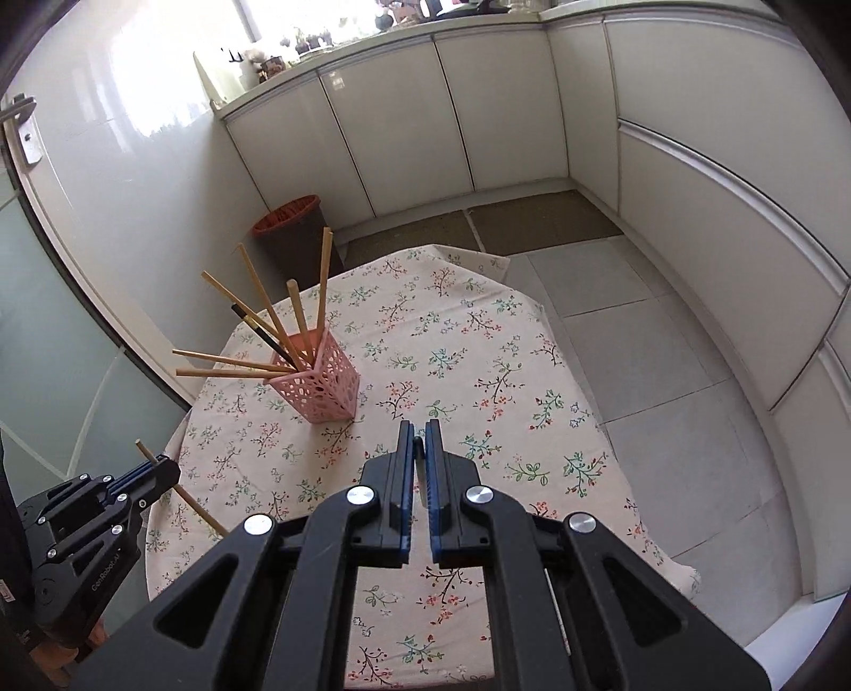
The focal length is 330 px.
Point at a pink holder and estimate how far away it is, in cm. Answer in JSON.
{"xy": [323, 392], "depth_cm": 36.6}
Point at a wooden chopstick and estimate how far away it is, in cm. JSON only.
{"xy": [187, 497], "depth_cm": 16.0}
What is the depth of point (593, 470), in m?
0.277
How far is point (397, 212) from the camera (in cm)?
124.2
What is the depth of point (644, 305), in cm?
70.2
